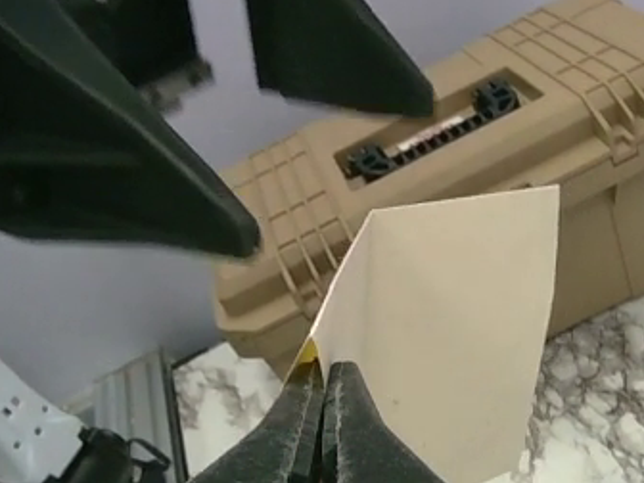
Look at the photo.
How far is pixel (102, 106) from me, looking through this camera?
About 18.3 centimetres from the camera.
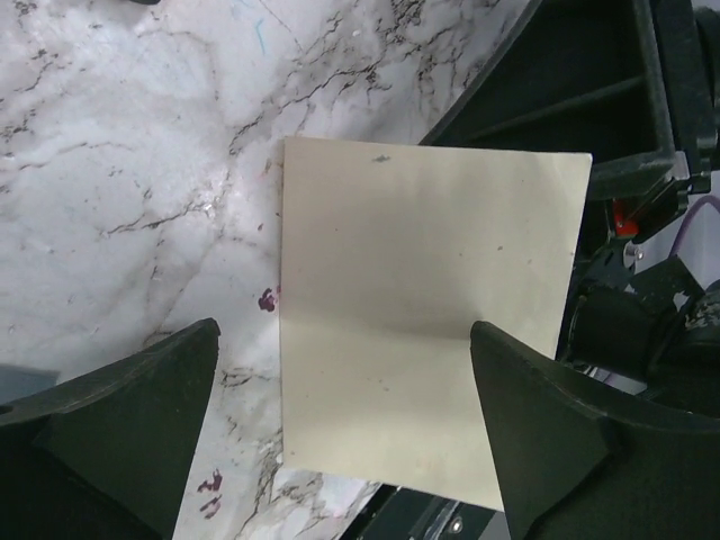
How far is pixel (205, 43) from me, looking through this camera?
About 14.5 centimetres from the camera.
